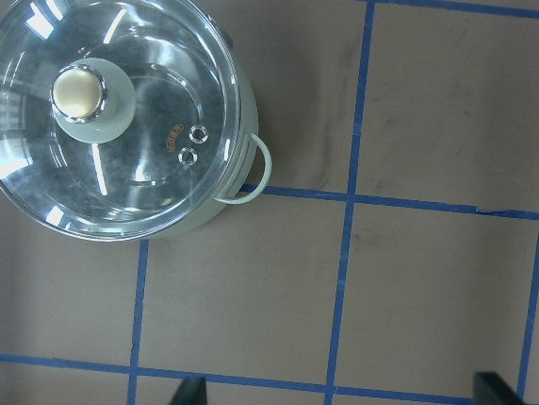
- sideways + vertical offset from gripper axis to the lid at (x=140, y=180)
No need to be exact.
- Left 18 cm, then up 7 cm.
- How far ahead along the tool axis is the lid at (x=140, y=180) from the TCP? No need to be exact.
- 28 cm.
